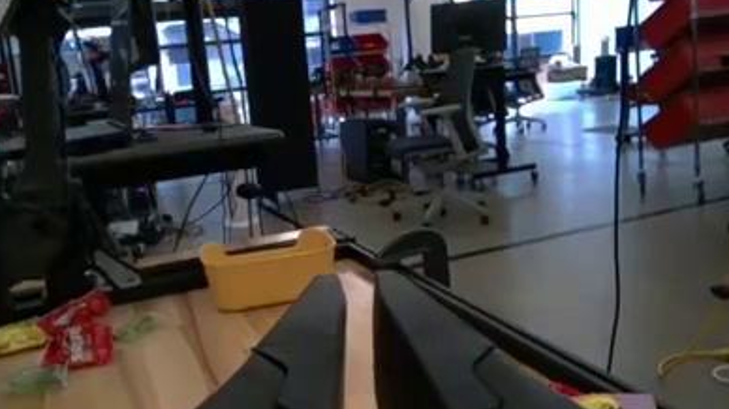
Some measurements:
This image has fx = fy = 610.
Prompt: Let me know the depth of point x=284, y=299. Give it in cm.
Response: 68 cm from the camera.

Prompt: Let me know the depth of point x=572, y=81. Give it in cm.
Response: 538 cm from the camera.

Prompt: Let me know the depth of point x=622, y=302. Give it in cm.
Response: 274 cm from the camera.

